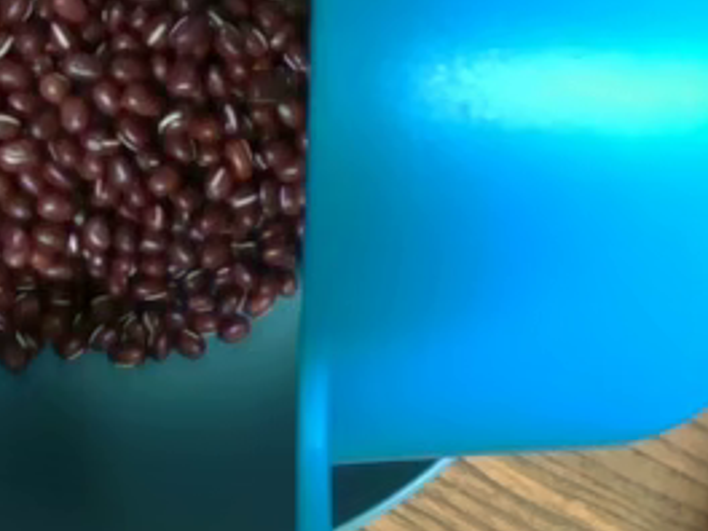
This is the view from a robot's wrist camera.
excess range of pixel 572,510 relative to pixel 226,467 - 120 mm
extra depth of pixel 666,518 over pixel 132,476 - 133 mm
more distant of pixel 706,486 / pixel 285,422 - pixel 706,486
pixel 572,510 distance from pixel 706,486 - 52 mm
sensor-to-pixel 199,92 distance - 180 mm
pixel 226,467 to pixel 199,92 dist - 77 mm
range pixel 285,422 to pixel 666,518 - 182 mm
